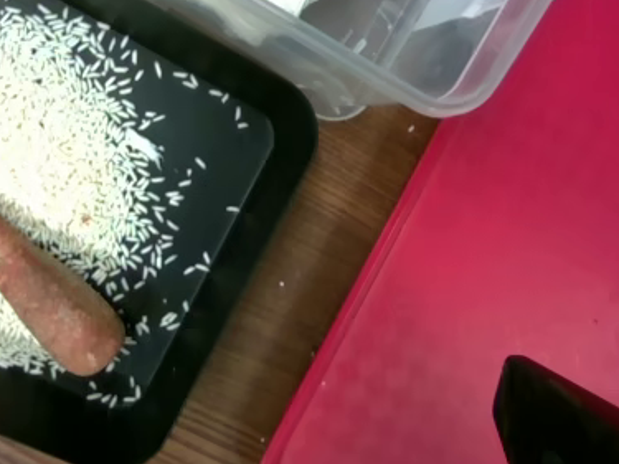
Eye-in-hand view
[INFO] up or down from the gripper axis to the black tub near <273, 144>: down
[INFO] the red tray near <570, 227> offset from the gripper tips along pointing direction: 19 centimetres
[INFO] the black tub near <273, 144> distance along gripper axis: 18 centimetres
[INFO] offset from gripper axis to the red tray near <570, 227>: 18 centimetres right, 7 centimetres down
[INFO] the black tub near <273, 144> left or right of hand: right
